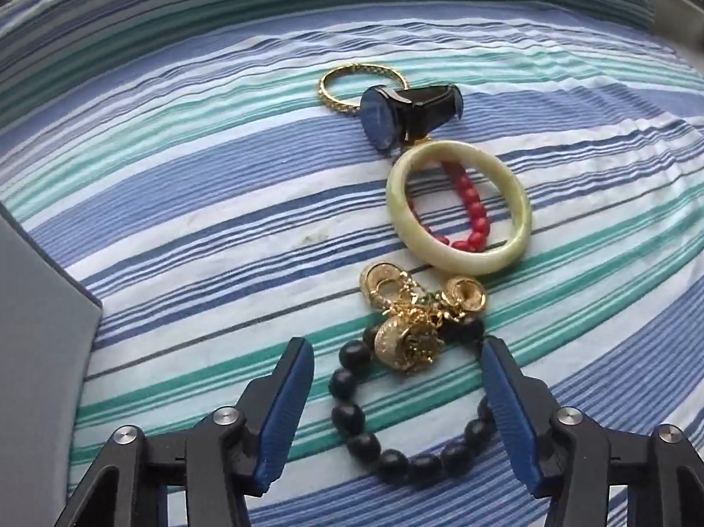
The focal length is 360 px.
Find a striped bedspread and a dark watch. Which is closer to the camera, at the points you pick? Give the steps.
Striped bedspread: pixel (140, 111), depth ≈ 22.3 cm
Dark watch: pixel (393, 116), depth ≈ 18.4 cm
Depths: 18.4 < 22.3
Closer: dark watch
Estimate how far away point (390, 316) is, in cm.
14.2
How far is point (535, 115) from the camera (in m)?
0.253
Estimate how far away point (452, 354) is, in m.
0.151
